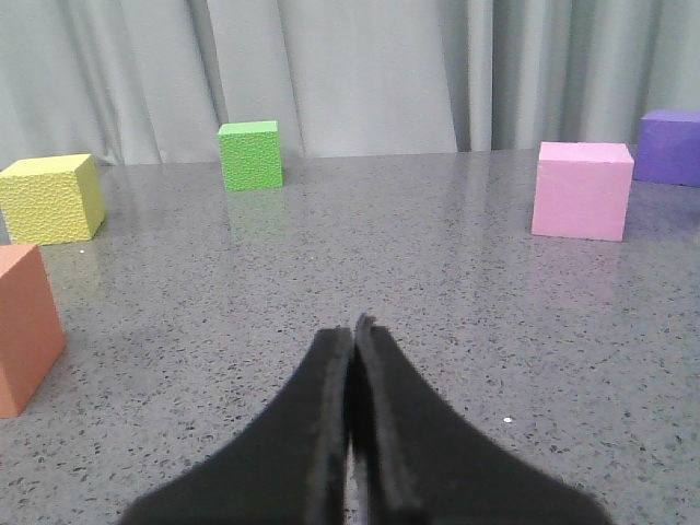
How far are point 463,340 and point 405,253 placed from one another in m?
0.119

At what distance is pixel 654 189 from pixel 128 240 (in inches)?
18.62

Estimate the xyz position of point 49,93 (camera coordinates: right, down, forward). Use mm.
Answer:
(-373, -179, 671)

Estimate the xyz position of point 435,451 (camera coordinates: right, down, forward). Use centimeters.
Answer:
(1.0, 2.6, 6.6)

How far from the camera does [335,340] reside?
0.106 metres

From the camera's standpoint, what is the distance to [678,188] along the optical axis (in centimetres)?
50.2

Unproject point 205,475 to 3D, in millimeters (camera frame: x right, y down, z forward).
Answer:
(-16, 27, 60)

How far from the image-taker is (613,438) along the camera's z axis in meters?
0.217

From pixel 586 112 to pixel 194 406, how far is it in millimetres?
619

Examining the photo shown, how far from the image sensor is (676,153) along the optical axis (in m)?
0.504

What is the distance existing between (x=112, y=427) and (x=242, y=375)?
2.39 inches

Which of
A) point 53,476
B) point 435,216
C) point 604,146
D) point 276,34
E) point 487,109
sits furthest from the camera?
point 487,109

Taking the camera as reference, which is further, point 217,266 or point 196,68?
point 196,68

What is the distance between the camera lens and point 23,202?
1.409ft

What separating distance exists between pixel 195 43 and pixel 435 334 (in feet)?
1.706

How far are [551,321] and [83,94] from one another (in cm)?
62.5

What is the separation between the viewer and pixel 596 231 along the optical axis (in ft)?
1.305

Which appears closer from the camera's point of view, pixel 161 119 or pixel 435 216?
pixel 435 216

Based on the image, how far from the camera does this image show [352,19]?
63.8 cm

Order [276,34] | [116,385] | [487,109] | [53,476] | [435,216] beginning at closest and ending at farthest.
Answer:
[53,476]
[116,385]
[435,216]
[276,34]
[487,109]

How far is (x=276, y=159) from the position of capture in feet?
1.839

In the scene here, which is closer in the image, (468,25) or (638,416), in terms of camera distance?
(638,416)

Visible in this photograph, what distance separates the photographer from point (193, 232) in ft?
1.502
